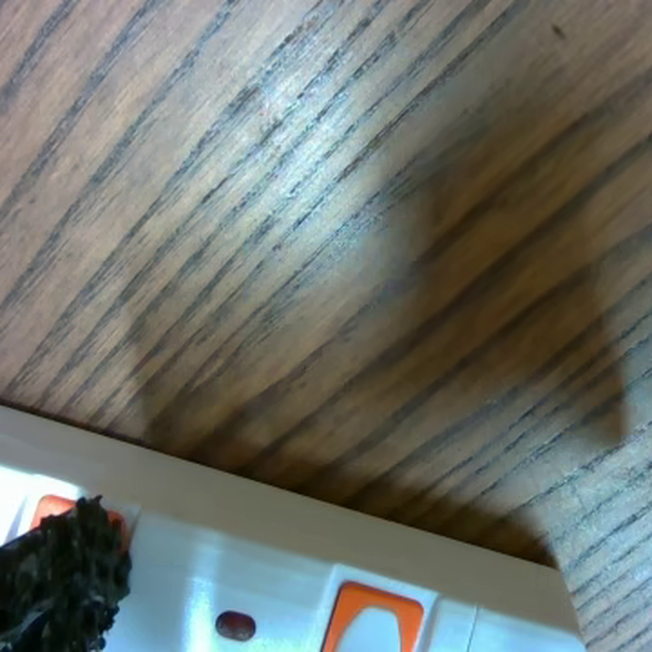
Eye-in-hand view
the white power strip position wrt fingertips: 14 millimeters left, 11 millimeters down, 1 millimeter forward
